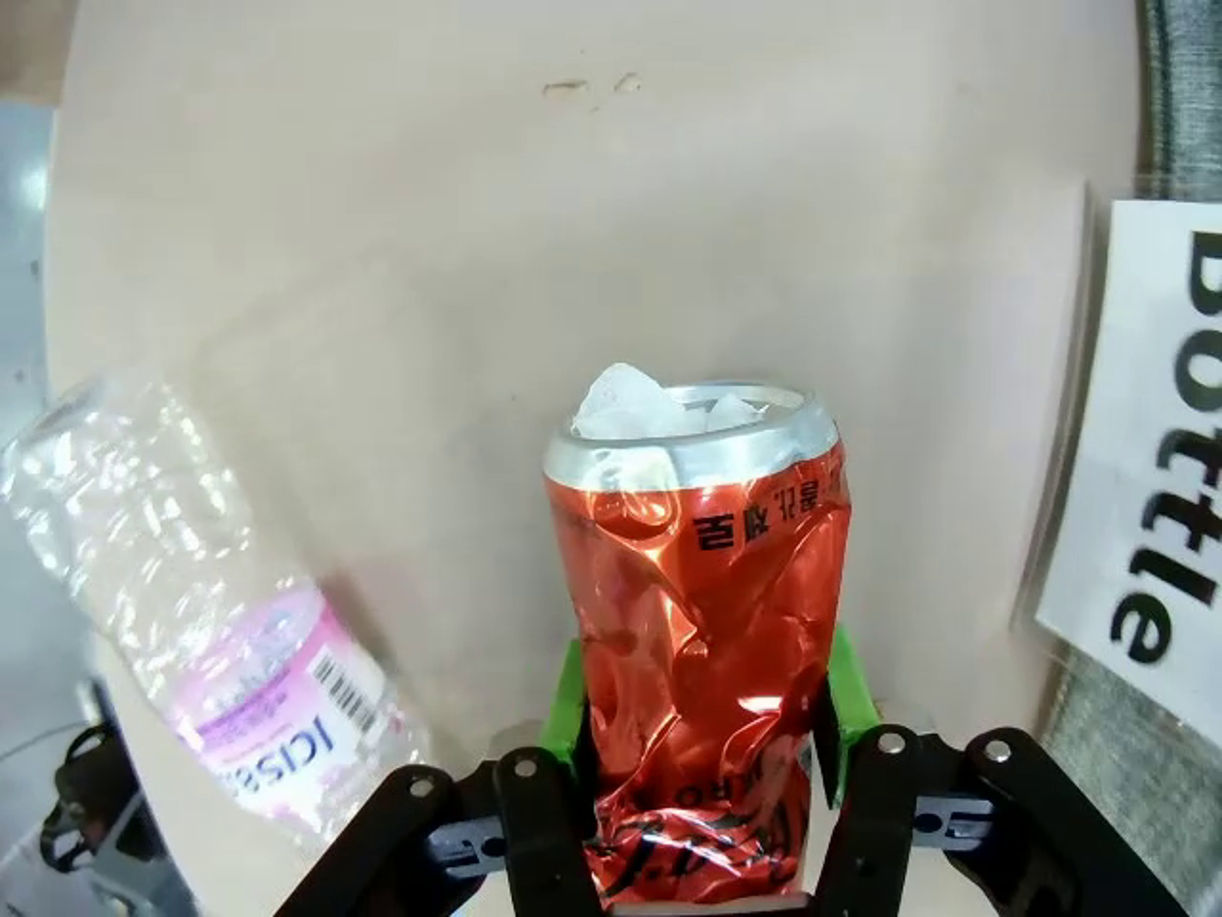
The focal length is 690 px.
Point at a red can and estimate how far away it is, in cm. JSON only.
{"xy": [705, 612], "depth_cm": 10.5}
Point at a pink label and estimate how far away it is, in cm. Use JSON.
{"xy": [287, 703], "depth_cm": 13.8}
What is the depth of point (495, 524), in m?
0.169
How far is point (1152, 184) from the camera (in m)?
0.124
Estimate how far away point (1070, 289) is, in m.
0.139
